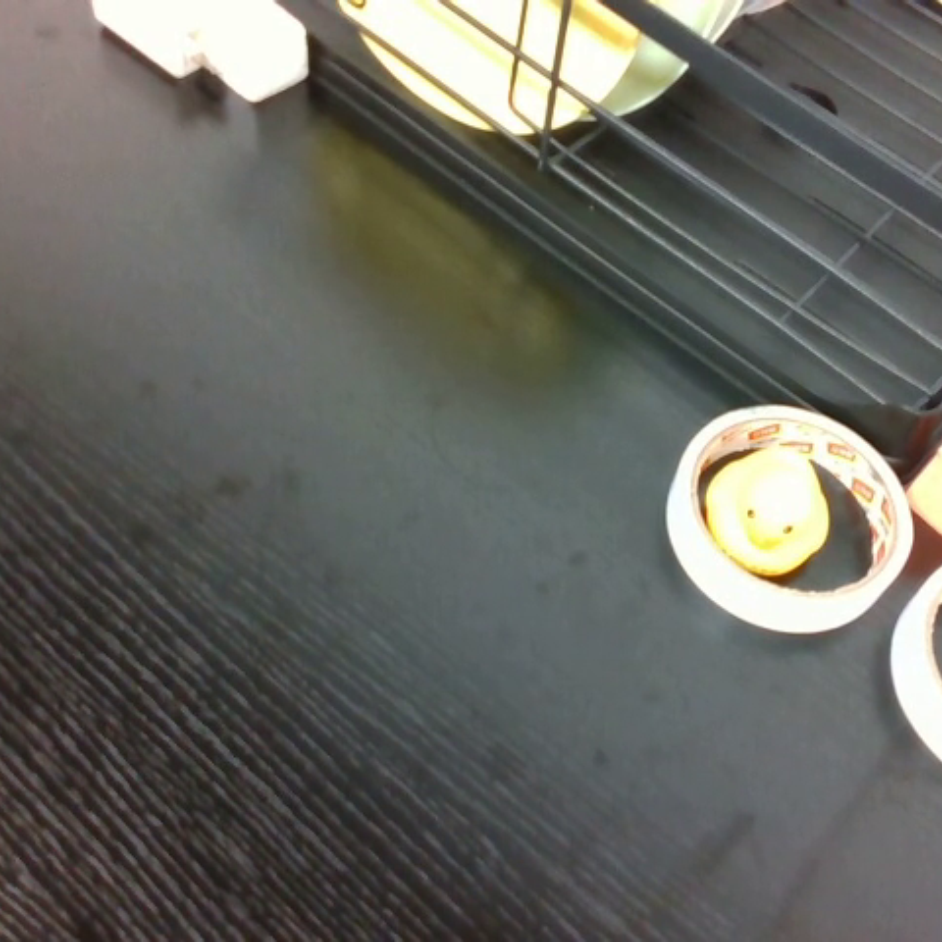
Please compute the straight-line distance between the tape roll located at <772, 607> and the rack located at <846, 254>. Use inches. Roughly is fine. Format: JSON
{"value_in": 7}
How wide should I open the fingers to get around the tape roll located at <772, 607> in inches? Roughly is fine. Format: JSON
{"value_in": 4}
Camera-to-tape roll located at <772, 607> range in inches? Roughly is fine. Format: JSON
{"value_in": 17}
